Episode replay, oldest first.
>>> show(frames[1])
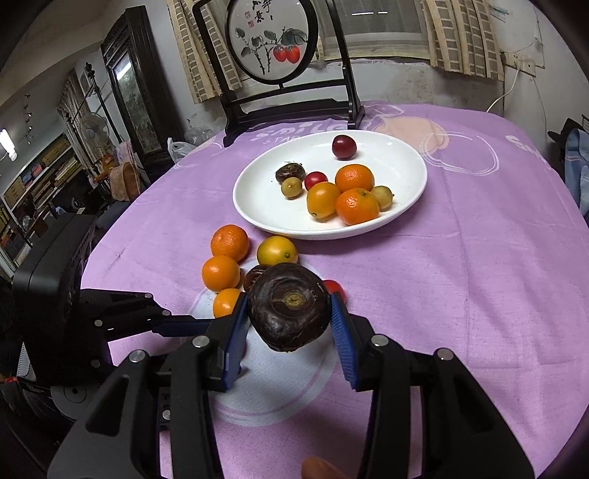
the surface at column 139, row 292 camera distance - 16.7 cm
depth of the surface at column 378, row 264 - 19.8 cm
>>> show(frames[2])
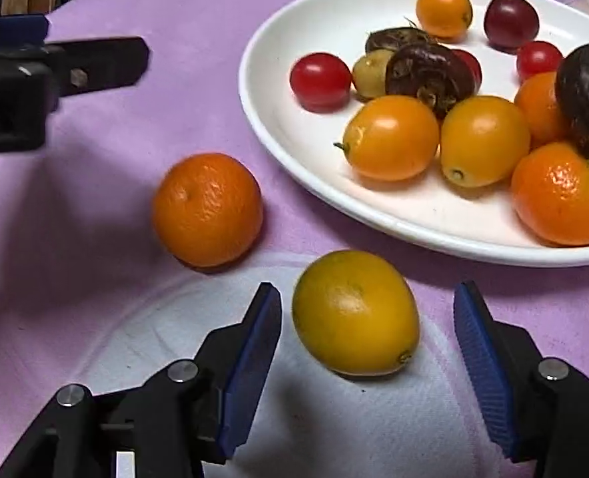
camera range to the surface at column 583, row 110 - 10.7 cm
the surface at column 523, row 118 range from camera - 13.7 cm
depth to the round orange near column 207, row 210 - 14.4 cm
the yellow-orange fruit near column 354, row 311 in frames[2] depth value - 11.2 cm
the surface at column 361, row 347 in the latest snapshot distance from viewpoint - 11.0 cm
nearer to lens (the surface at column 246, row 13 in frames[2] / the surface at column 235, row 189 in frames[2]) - the surface at column 235, row 189 in frames[2]
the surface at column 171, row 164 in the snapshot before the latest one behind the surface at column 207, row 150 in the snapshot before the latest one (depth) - 89.5 cm
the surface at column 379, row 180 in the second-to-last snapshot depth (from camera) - 27.6 cm
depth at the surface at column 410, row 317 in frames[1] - 15.4 cm
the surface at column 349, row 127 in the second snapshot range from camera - 15.2 cm
